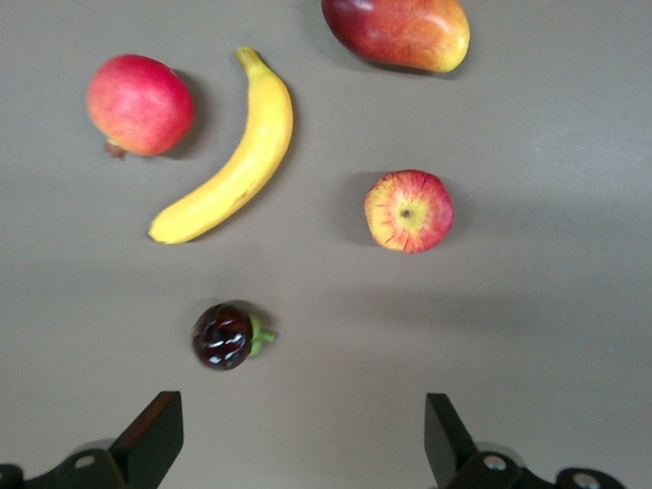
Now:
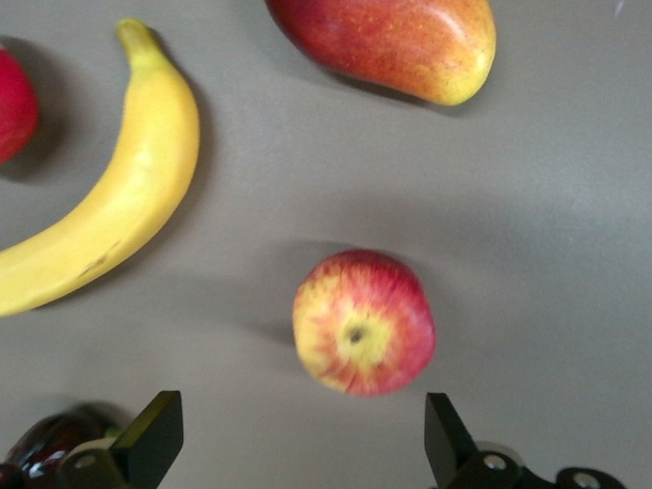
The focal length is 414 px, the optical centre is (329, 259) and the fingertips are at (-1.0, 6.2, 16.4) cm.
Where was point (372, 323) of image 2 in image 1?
[415, 204]
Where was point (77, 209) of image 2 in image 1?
[228, 164]
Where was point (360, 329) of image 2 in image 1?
[408, 209]
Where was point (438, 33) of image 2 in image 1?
[433, 30]
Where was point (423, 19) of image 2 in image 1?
[424, 24]
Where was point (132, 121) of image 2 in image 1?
[254, 108]
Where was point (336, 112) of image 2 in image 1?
[375, 87]
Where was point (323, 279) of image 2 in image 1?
[383, 183]
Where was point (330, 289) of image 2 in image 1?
[388, 187]
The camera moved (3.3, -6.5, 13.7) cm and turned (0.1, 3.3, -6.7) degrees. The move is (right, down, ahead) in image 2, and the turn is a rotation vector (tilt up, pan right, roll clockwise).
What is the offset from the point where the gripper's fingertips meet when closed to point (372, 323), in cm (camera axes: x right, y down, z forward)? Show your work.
Same point in image 1: (415, 204)
Lens distortion: small
With the camera's turn undone = (415, 204) rotated by (-0.1, -3.3, 6.7) degrees = (396, 214)
Parallax in y = 214 − 323 = -109 px
Pixels from centre = 214 − 259 = -45 px
Depth = (focal length × move down − pixels from centre × move ahead) / parallax = (414 × (-6.5) − (-45) × 13.7) / (-109) = (-2691 − (-616.5)) / (-109) = -2074.5 / (-109) = 19.0 cm
Right of the camera = (x − centre x) × depth / focal length = (372 − 329) × 19.0 / 414 = 2.0 cm
Down from the camera = (y − centre y) × depth / focal length = (323 − 259) × 19.0 / 414 = 2.9 cm
Offset = (right, down, depth) − fingertips = (2.0, 2.9, 19.0) − (-1.0, 6.2, 16.4) = (3.0, -3.3, 2.6) cm
Between the fingers? no
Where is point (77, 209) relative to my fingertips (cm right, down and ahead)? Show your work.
Same point in image 1: (228, 164)
Lens distortion: small
With the camera's turn undone = (228, 164) rotated by (-0.1, -3.3, 6.7) degrees = (214, 151)
Parallax in x = 214 − 77 = 137 px
Pixels from centre = 214 − 329 = -115 px
Depth = (focal length × move right − pixels from centre × move ahead) / parallax = (414 × 3.3 − (-115) × 13.7) / 137 = (1366.2 − (-1575.5)) / 137 = 2941.7 / 137 = 21.5 cm
Right of the camera = (x − centre x) × depth / focal length = (77 − 329) × 21.5 / 414 = -13.1 cm
Down from the camera = (y − centre y) × depth / focal length = (209 − 259) × 21.5 / 414 = -2.6 cm
Offset = (right, down, depth) − fingertips = (-13.1, -2.6, 21.5) − (-1.0, 6.2, 16.4) = (-12.1, -8.8, 5.1) cm
Between the fingers? no
